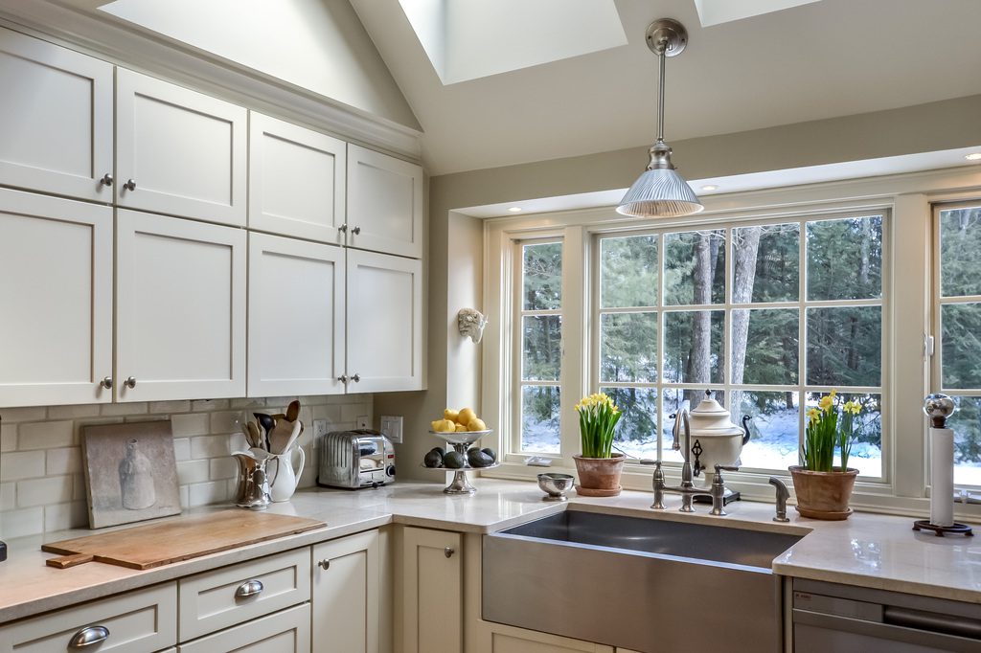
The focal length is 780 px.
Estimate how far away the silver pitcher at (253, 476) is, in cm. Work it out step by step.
Edges: (248, 451), (253, 509)
True size ~ 20.7 cm
Size in the image = sqrt((253 - 248)**2 + (509 - 451)**2) = 58 px
Distance from the camera = focal length * true size / size in the image = 780 * 20.7 / 58 = 278.4 cm
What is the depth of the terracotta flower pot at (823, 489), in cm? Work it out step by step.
Edges: (790, 472), (858, 472)
True size ~ 22.5 cm
Size in the image = 858 - 790 = 68 px
Distance from the camera = focal length * true size / size in the image = 780 * 22.5 / 68 = 258.1 cm
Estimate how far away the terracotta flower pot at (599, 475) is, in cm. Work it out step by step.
Edges: (573, 458), (624, 458)
True size ~ 19.9 cm
Size in the image = 624 - 573 = 51 px
Distance from the camera = focal length * true size / size in the image = 780 * 19.9 / 51 = 304.4 cm
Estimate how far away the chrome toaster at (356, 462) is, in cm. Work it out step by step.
Edges: (317, 460), (395, 460)
True size ~ 32.1 cm
Size in the image = 395 - 317 = 78 px
Distance from the camera = focal length * true size / size in the image = 780 * 32.1 / 78 = 321.0 cm
